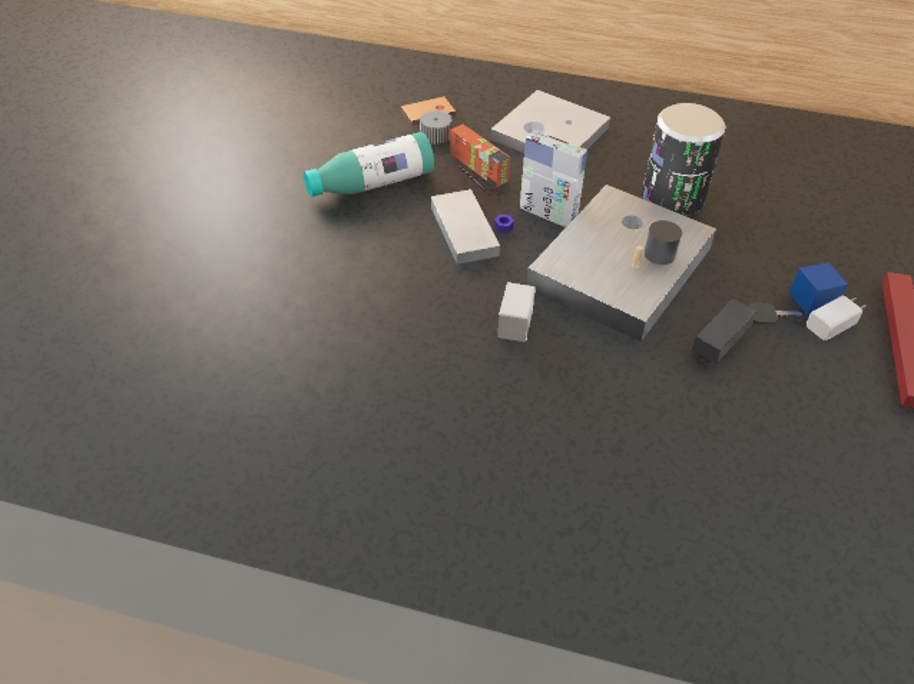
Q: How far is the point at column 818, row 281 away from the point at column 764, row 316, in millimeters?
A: 65
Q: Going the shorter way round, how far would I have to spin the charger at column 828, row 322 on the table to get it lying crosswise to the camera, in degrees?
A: 33
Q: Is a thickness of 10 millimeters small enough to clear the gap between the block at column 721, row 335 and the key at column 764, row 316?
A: No.
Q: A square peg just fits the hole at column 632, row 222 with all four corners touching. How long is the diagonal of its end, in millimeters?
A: 24
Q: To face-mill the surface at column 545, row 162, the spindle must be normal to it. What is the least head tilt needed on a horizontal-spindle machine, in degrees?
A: 0
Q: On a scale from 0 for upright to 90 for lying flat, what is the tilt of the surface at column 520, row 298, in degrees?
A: 90
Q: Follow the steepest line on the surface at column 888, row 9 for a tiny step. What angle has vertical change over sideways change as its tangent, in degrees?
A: 90
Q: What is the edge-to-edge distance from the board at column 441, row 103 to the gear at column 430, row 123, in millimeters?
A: 10
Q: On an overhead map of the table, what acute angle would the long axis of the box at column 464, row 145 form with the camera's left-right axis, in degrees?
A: 50
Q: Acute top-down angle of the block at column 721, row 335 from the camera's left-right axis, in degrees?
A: 48
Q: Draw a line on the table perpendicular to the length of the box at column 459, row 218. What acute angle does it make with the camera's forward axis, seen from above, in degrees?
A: 73
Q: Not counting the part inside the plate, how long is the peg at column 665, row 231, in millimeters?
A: 32
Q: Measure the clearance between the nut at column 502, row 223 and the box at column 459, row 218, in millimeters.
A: 11
